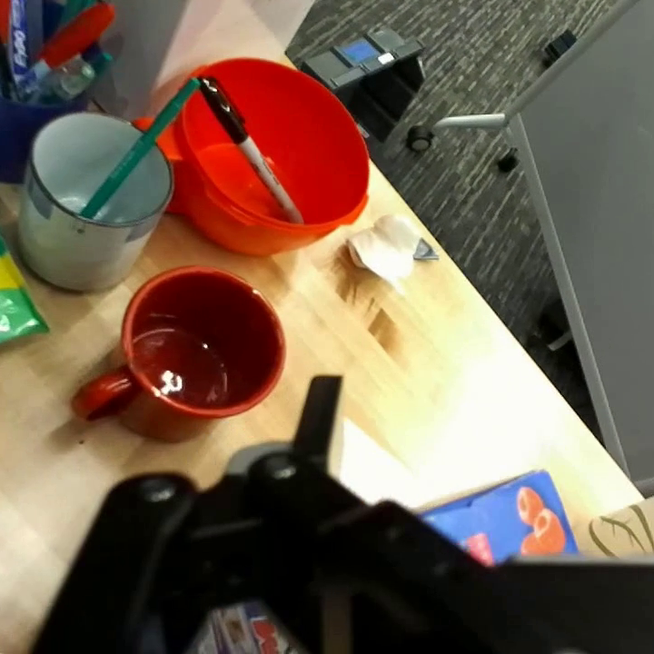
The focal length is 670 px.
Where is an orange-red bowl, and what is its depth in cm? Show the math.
Pixel: (332, 154)
Endpoints: (224, 249), (310, 77)
Size in pixels = sqrt((310 - 224)**2 + (249 - 77)**2) = 192 px
Actual size ~ 14.6 cm
Depth = focal length * actual size / size in pixels = 670 * 14.6 / 192 = 50.9 cm
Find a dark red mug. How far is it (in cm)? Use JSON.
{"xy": [200, 355], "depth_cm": 44.6}
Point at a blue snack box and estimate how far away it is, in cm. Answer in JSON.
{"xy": [500, 519], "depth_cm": 21.8}
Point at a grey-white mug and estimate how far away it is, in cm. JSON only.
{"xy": [84, 236], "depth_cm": 36.1}
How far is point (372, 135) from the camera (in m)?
2.048
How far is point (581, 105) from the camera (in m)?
1.884
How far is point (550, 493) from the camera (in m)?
0.236
